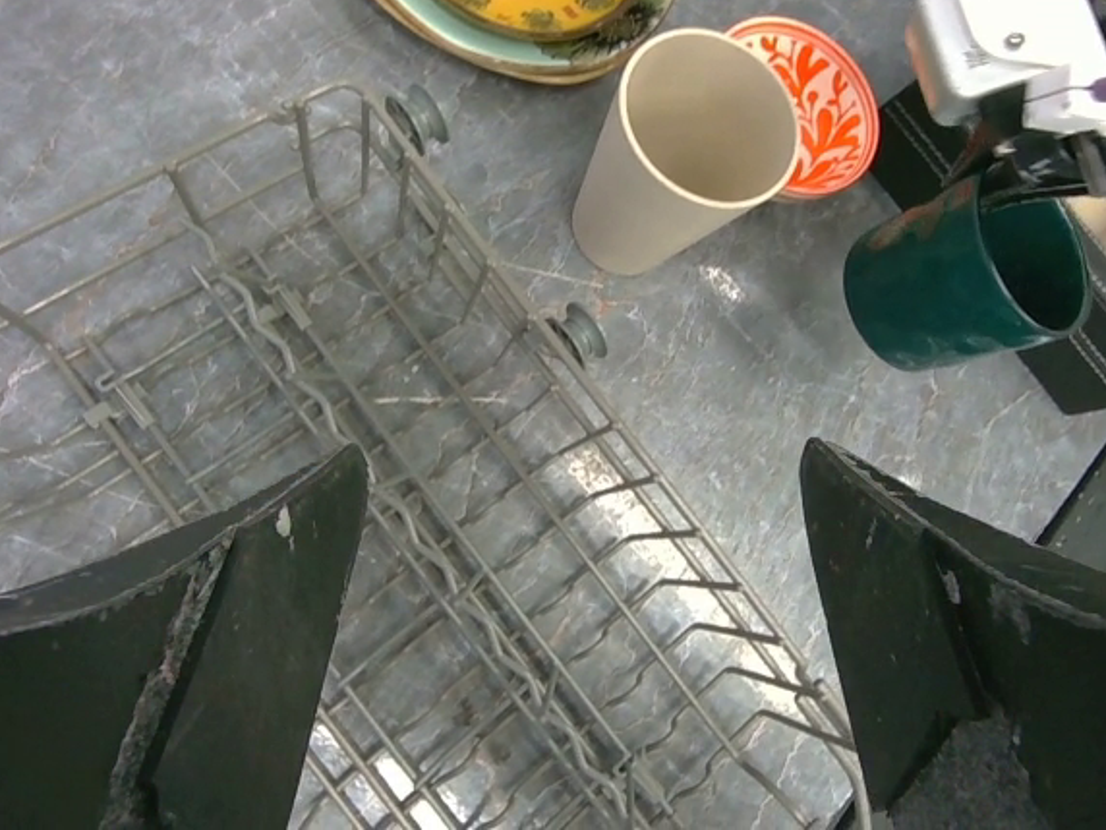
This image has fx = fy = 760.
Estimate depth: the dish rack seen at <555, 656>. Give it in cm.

about 38.0 centimetres

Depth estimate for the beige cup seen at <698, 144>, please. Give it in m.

about 0.407 metres

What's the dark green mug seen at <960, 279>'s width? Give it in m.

about 0.080 metres

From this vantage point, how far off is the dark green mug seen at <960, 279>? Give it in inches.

about 13.5 inches

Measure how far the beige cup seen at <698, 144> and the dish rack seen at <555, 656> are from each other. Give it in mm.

about 277 millimetres

